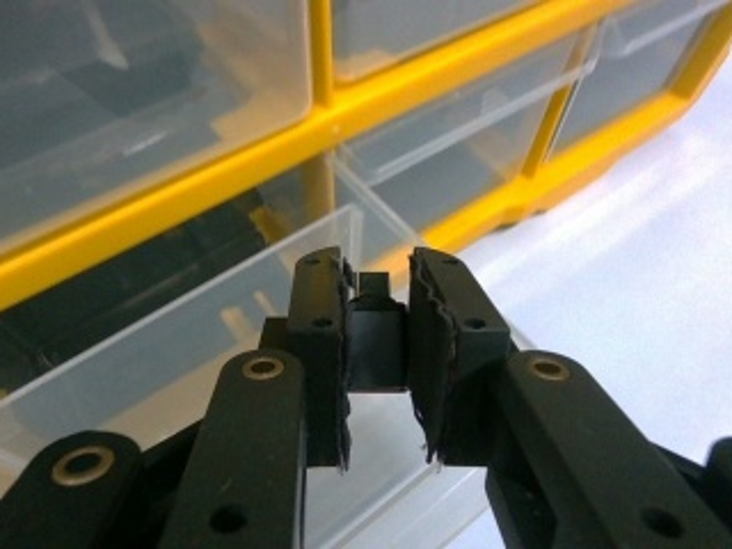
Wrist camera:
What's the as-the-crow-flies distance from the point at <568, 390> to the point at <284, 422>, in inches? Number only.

1.5

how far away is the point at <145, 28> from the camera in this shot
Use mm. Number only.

93

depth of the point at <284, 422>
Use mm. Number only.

61

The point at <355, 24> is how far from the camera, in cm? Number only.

12.5

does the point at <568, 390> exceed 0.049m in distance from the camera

yes

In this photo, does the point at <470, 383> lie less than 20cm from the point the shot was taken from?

yes

